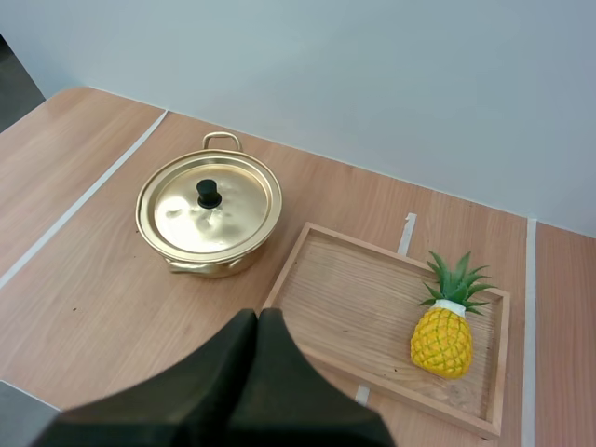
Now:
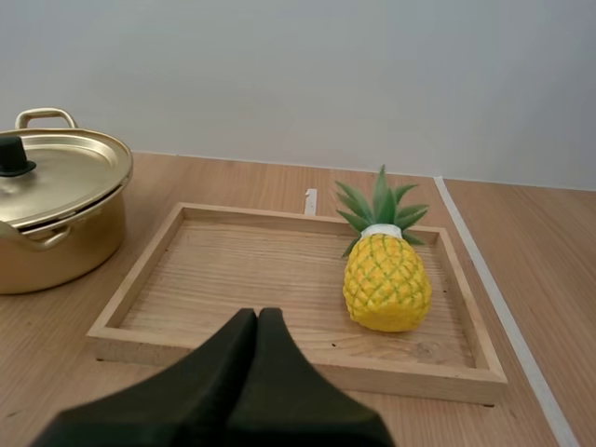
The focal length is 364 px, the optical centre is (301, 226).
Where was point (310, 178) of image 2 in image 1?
[413, 199]
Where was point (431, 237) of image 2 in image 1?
[496, 297]
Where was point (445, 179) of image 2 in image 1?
[539, 223]
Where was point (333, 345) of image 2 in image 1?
[395, 370]
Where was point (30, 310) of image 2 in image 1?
[213, 291]
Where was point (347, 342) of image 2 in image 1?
[405, 370]
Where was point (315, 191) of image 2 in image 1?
[414, 216]
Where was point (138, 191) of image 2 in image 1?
hidden
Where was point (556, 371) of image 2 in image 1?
[546, 432]
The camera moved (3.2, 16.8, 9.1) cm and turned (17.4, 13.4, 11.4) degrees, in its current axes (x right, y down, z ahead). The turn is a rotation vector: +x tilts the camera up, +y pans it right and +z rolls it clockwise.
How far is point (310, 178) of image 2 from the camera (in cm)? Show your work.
Match in image 1: (413, 199)
Lens distortion: small
Corrected for the turn = (413, 199) rotated by (-17.4, -13.4, -11.4) degrees = (329, 297)
Shift in y = 297 - 178 = 119 px
Pixels from centre = 297 - 226 = 71 px
Depth = (focal length * move down - pixels from centre * move ahead) / shift = (364 * 16.8 - 71 * 9.1) / 119 = (6115.2 - 646.1) / 119 = 5469.1 / 119 = 46.0 cm
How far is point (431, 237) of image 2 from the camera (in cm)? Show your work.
Match in image 1: (496, 297)
Lens distortion: small
Corrected for the turn = (496, 297) rotated by (-17.4, -13.4, -11.4) degrees = (430, 375)
Shift in y = 375 - 237 = 138 px
Pixels from centre = 375 - 226 = 149 px
Depth = (focal length * move down - pixels from centre * move ahead) / shift = (364 * 16.8 - 149 * 9.1) / 138 = (6115.2 - 1355.9) / 138 = 4759.3 / 138 = 34.5 cm
